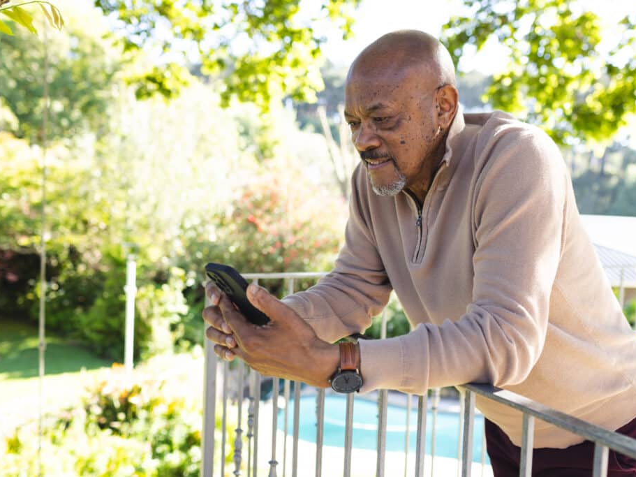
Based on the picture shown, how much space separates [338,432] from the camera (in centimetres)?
875

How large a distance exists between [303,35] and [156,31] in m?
1.15

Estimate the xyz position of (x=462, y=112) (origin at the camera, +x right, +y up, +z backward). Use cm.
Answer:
(35, 31, -149)

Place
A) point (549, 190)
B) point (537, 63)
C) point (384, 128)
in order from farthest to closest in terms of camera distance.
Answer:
1. point (537, 63)
2. point (384, 128)
3. point (549, 190)

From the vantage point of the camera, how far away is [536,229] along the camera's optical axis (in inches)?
43.6

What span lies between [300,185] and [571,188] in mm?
9286

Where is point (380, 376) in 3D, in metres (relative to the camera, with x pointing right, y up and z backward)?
(0.11, -0.24, -1.09)

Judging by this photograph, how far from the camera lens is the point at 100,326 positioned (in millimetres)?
9687

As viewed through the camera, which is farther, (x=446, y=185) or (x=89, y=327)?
(x=89, y=327)

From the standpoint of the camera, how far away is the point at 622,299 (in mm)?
3472

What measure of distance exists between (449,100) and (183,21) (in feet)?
12.7

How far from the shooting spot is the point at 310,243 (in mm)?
10005

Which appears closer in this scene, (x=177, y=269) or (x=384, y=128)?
(x=384, y=128)

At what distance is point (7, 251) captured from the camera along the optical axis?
39.8 feet

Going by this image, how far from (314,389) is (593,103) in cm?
588

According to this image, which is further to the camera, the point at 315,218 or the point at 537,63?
the point at 315,218

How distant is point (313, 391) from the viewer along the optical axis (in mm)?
9613

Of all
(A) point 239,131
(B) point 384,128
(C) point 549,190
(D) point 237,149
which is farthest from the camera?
(A) point 239,131

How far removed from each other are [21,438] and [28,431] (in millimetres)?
284

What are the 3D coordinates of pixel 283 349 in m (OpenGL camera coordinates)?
(-0.06, -0.20, -1.12)

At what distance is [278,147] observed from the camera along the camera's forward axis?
19.5 metres

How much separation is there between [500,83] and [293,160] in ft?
19.8

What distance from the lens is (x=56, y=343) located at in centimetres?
1071
